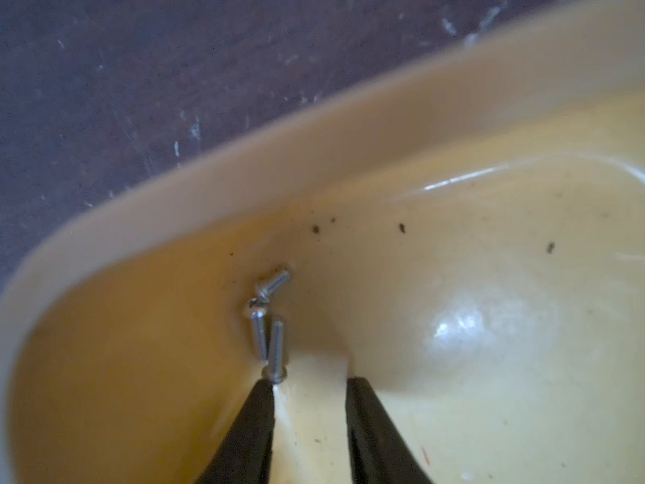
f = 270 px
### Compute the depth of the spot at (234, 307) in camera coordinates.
It's about 99 millimetres away.

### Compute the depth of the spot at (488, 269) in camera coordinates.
It's about 87 millimetres away.

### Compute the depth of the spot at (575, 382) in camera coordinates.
It's about 92 millimetres away.

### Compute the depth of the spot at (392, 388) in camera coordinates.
It's about 99 millimetres away.

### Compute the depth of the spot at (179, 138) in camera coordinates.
It's about 90 millimetres away.

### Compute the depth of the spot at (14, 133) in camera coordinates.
It's about 95 millimetres away.

